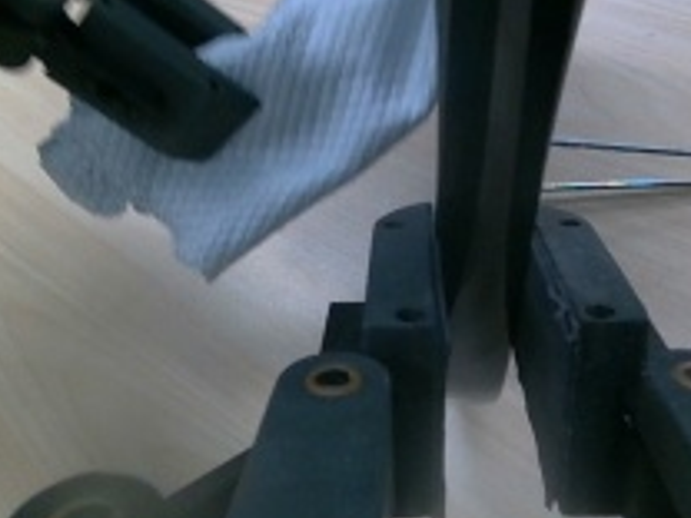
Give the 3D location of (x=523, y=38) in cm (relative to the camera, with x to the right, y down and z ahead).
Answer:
(1.6, -2.0, 6.4)

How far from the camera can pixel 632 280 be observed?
0.635 feet

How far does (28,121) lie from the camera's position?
0.310m

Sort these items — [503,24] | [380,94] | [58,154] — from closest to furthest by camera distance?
[503,24], [380,94], [58,154]

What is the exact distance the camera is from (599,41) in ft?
0.818

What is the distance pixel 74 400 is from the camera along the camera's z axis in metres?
0.223

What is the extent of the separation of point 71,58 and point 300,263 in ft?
0.328

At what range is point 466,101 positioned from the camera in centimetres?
7.1

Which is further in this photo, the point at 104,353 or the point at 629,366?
the point at 104,353

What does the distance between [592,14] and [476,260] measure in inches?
8.17

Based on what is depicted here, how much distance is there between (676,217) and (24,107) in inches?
10.41

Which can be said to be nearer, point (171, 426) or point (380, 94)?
point (380, 94)

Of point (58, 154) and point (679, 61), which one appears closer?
point (58, 154)

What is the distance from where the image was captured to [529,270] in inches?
3.54

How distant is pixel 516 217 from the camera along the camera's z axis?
82mm

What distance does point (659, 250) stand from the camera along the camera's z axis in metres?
0.196

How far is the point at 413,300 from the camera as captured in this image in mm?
81

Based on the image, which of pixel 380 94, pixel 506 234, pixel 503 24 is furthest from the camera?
pixel 380 94

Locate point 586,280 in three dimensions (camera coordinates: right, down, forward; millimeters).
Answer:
(28, 3, 82)

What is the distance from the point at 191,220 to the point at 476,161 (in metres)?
0.111

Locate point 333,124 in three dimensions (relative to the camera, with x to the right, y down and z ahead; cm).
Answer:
(-0.2, -2.9, 15.8)
